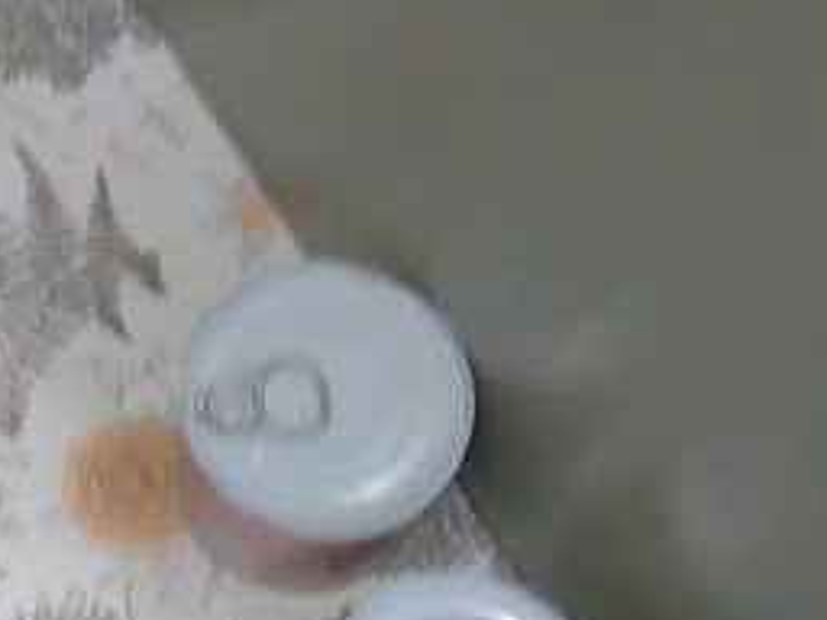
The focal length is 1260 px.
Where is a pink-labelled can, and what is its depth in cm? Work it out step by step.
Position in the image: (327, 405)
Edge pixels: (327, 263), (327, 586)
Size in the image = 586 - 263 = 323 px
Physical size ≈ 8.9 cm
Depth = focal length × physical size / size in the image = 1260 × 8.9 / 323 = 34.7 cm
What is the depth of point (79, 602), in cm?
35.2
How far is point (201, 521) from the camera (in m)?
0.354
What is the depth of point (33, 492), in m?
0.362
